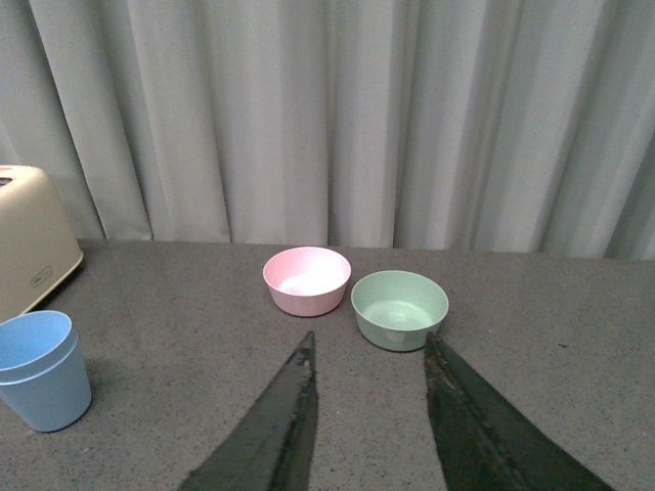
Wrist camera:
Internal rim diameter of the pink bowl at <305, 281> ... 11 centimeters
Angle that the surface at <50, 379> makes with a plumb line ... 3 deg
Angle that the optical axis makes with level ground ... 29 deg
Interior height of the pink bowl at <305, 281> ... 5 centimeters
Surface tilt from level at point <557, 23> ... 85 deg
